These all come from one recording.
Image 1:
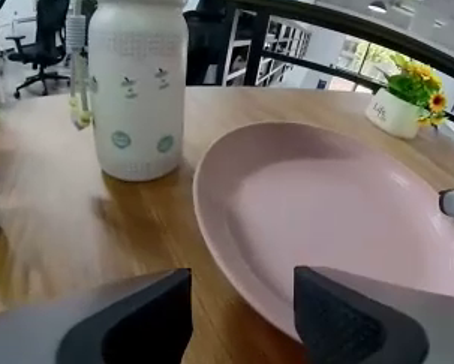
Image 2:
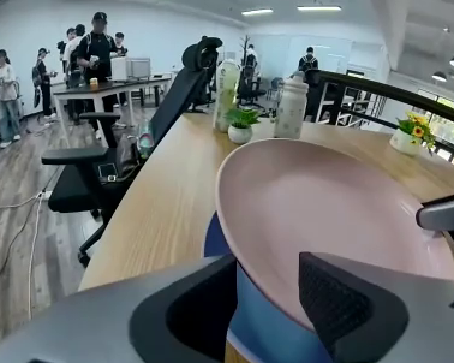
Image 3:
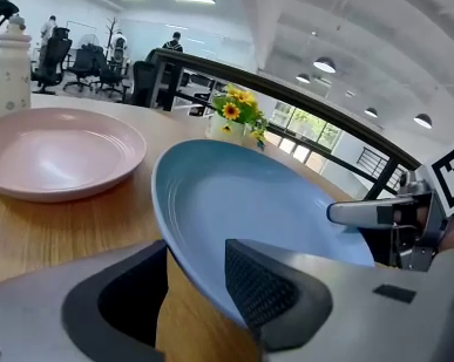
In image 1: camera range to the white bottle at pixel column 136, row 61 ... 127 mm.
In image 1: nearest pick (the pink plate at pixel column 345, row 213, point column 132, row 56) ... Point column 132, row 56.
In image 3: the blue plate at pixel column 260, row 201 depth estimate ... 200 mm.
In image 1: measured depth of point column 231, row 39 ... 937 mm.
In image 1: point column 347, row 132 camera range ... 364 mm.
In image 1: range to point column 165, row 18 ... 125 mm.
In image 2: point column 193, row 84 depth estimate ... 639 mm.
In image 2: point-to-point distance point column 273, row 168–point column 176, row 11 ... 6489 mm.
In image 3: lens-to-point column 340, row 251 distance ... 185 mm.
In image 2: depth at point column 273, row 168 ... 184 mm.
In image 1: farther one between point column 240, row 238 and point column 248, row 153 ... Point column 248, row 153.
